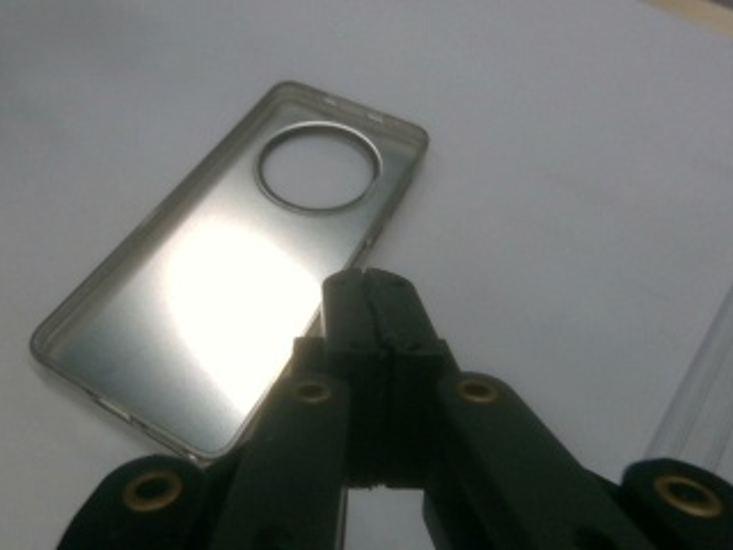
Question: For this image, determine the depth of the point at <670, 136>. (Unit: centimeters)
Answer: Around 26.2cm

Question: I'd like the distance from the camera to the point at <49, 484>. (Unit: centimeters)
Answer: Around 13.4cm

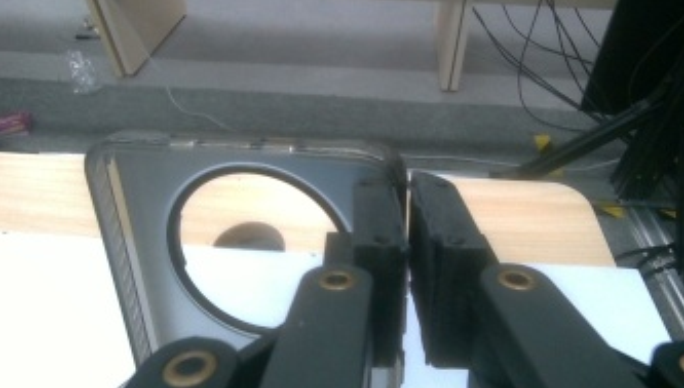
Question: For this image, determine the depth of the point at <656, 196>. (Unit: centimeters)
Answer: Around 113.5cm

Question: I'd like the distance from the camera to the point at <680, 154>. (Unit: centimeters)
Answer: Around 99.8cm

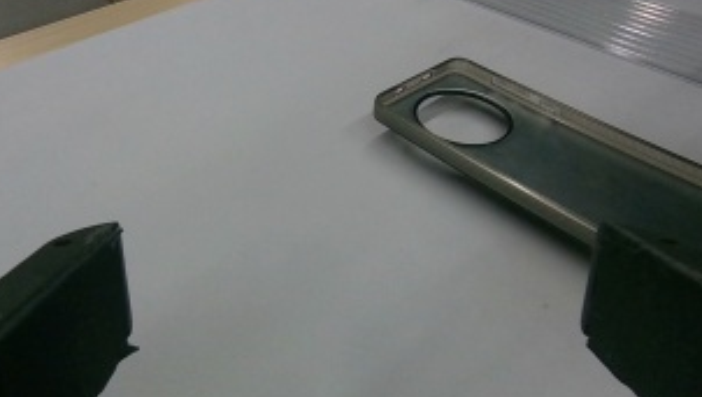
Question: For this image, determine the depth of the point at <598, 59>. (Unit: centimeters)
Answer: Around 36.2cm

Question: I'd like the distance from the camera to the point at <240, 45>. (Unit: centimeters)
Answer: Around 36.4cm

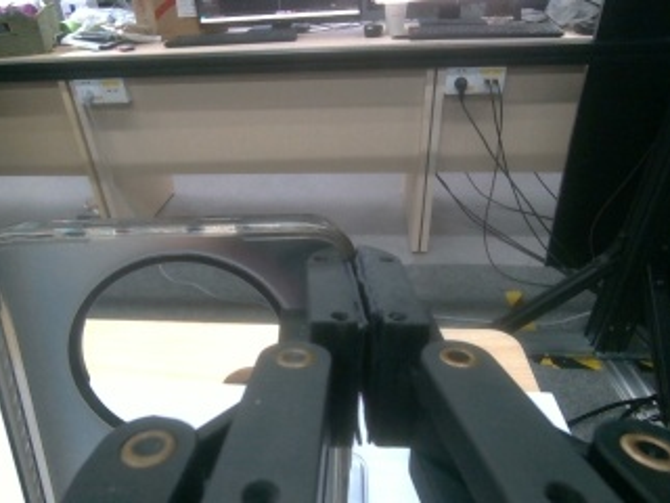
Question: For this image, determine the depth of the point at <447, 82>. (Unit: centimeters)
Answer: Around 141.2cm

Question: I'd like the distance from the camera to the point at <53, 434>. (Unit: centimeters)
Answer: Around 15.0cm

